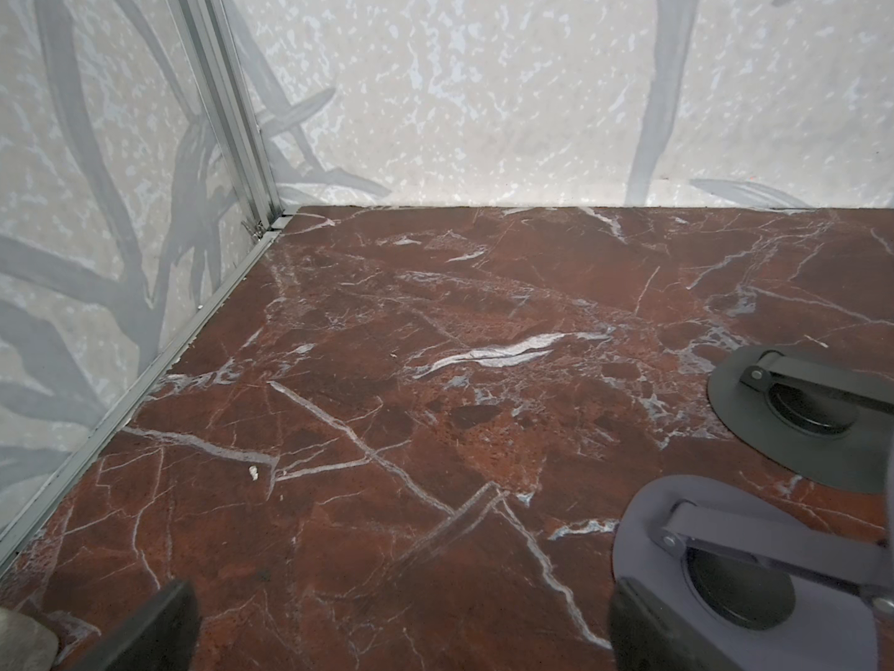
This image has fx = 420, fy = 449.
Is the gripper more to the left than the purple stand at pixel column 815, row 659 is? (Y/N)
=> Y
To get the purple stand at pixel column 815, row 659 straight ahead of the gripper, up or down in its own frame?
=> down
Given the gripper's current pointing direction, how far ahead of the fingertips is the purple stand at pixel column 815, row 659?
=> about 2.3 centimeters
